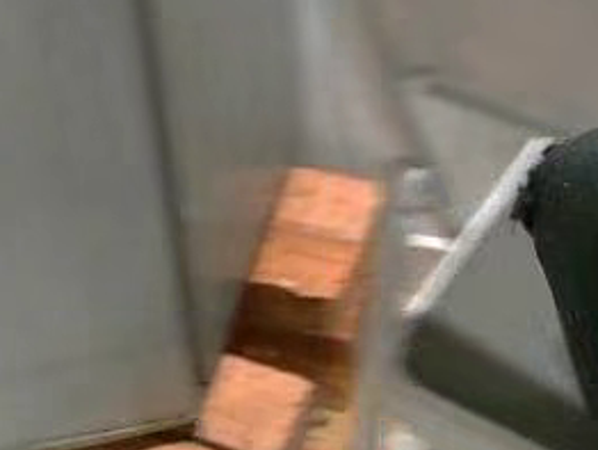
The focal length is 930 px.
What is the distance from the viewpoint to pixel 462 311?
0.589 m

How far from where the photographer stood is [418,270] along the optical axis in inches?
24.06

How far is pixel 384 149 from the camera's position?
54.1cm

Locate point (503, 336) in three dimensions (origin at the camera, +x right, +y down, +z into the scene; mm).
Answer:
(116, 64, 575)

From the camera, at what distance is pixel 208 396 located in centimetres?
84.1

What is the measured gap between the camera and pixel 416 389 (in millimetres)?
557

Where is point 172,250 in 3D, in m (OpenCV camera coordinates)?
(-0.093, 0.018, 0.682)

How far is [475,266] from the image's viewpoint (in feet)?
1.996

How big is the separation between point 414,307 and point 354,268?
35.9 cm

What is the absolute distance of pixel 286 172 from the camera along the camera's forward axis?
3.372 feet

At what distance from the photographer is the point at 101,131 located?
23.10 inches

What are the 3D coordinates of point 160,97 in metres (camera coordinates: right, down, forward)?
(-0.090, -0.083, 0.596)

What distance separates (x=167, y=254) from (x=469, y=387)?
23.8 cm

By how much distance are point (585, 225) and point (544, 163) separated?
11 mm

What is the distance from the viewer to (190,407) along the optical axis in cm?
79.2

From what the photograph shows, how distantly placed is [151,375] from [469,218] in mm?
288

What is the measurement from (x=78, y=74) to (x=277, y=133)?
41.6 centimetres
